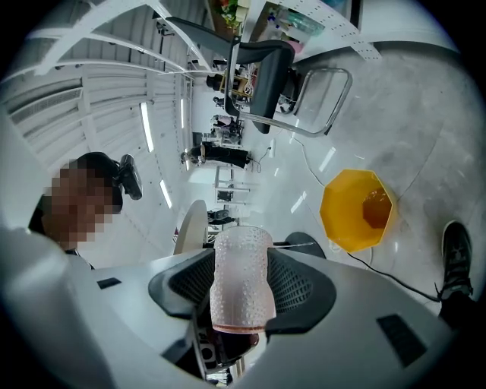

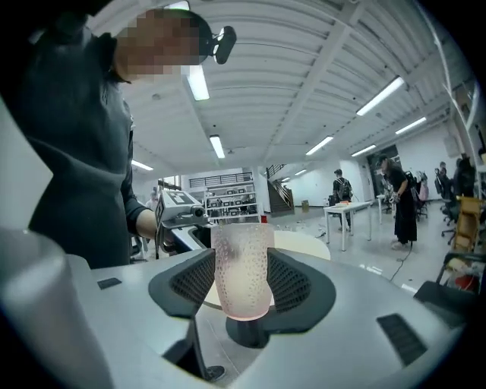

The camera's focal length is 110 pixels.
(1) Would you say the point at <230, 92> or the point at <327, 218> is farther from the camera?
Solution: the point at <327, 218>
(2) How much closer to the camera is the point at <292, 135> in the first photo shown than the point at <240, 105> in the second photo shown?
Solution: 100.4 centimeters
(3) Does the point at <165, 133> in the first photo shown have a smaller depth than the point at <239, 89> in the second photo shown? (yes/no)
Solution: no
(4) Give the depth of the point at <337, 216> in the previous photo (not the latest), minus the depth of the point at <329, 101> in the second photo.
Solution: -144.1 centimeters
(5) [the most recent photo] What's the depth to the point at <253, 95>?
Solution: 175.5 centimeters
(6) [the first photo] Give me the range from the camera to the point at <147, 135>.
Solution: 221.6 centimeters
